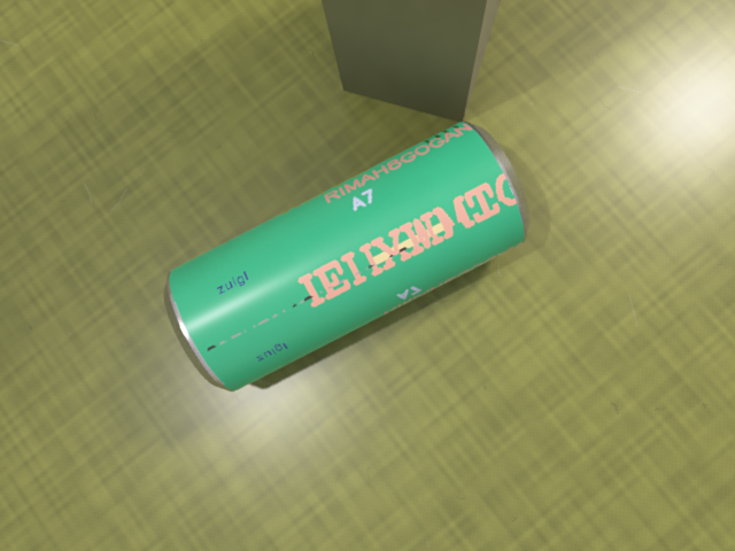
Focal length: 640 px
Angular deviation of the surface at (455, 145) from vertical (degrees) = 58
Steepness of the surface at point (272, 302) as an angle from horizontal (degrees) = 17
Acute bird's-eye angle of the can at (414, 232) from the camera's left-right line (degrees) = 27
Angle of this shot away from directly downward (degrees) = 10
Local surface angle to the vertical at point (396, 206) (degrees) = 84
